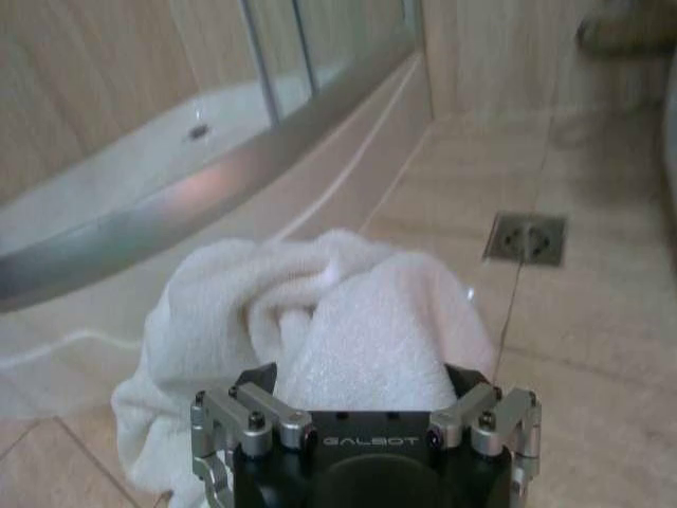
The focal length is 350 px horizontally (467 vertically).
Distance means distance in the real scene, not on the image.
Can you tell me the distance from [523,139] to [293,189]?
1.644 ft

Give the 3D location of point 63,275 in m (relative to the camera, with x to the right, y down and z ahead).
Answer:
(-0.409, 0.017, 0.496)

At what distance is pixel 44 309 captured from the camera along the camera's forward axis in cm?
52.6

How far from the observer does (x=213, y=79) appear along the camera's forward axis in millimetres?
1199

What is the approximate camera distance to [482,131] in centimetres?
78.6

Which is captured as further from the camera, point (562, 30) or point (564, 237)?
point (562, 30)

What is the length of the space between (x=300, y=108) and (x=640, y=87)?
2.160ft

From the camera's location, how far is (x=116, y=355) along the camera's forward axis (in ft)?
1.755

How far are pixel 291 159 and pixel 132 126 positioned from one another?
0.836m

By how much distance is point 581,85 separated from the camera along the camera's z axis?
2.324 ft

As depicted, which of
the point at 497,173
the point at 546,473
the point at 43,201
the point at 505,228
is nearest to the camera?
the point at 546,473

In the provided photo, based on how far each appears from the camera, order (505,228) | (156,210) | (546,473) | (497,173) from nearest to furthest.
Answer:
(546,473)
(156,210)
(505,228)
(497,173)

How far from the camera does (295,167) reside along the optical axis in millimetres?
545

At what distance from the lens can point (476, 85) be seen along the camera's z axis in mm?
808

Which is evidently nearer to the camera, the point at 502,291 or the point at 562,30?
the point at 502,291

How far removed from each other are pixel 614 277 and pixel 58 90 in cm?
128.9

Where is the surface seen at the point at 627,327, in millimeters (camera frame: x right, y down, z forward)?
(332, 59, 399)

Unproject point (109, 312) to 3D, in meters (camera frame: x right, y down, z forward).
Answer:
(-0.351, 0.059, 0.509)

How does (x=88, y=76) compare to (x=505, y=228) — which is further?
(x=88, y=76)

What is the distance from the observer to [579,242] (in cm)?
49.9

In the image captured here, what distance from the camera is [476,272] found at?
51.8cm

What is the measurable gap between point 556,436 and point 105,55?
1287 millimetres

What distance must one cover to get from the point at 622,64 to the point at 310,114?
613 millimetres
